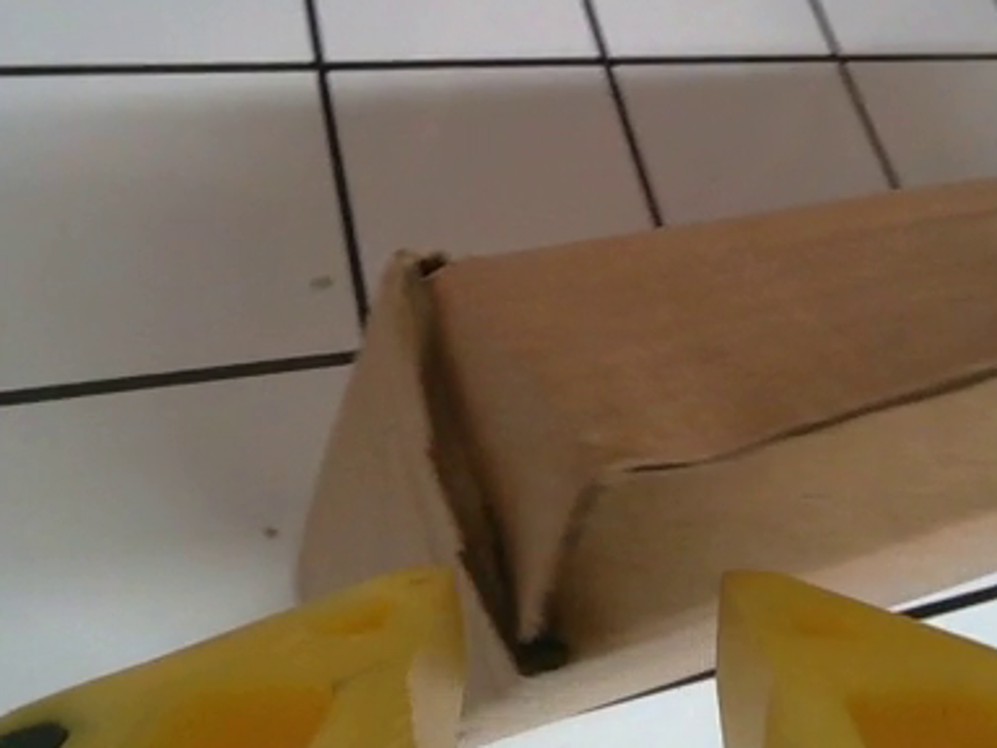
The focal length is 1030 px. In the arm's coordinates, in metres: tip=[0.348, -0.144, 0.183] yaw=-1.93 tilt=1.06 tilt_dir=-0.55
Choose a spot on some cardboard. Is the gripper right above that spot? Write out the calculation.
Cardboard: at (886, 396)
Going straight down, the gripper lands at: (566, 633)
Offset right in the image ≈ 0.026 m
Offset up in the image ≈ 0.019 m
Image right, in the arm's axes = (cos(yaw), sin(yaw)) = (cos(-1.93), sin(-1.93)) = (-0.352, -0.936)
Image up, in the arm's axes = (-sin(yaw), cos(yaw)) = (0.936, -0.352)
Move = offset right × image right + offset up × image up = 0.026 × (-0.352, -0.936) + 0.019 × (0.936, -0.352) = (0.009, -0.031) m
Target = tip + move = (0.348, -0.144) + (0.009, -0.031) = (0.357, -0.175) m
Length of the move = √(0.009² + (-0.031)²) = 0.032 m
Lined up (within 0.02 m)? 0.032 ≥ 0.02, so no
